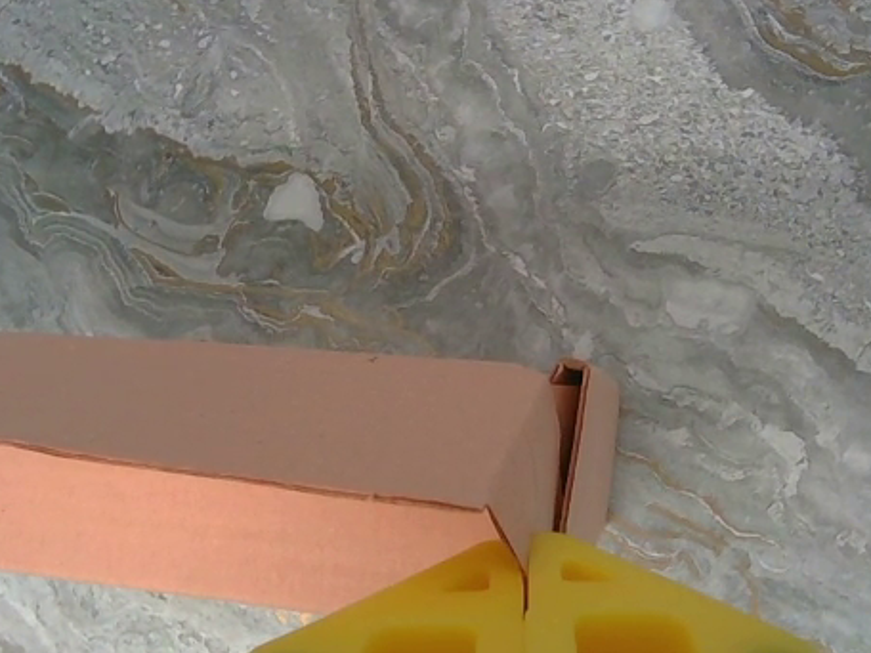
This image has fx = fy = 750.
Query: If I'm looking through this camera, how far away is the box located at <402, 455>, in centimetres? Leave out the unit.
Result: 9.9
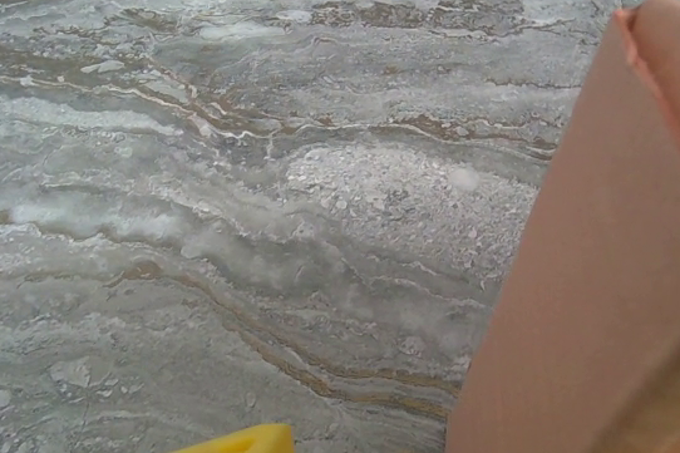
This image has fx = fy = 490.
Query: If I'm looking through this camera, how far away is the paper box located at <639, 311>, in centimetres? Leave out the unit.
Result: 4.5
